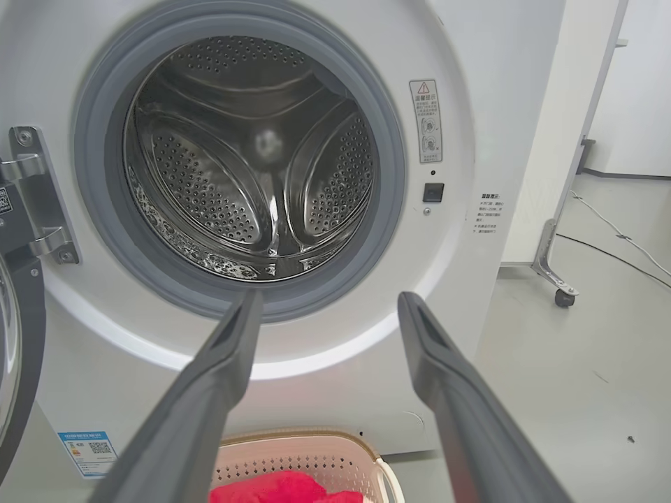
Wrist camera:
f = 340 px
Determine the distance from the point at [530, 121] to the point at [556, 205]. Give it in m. About 0.890 meters, straight-line.
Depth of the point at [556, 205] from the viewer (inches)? Roughly 42.1 inches.
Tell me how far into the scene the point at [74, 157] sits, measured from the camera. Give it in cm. It's 31.9 centimeters away.
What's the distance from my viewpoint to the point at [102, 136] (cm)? 31.6 centimeters, roughly.
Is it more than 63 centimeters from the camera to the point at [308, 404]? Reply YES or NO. NO
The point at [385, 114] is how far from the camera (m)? It's 0.334 meters away.
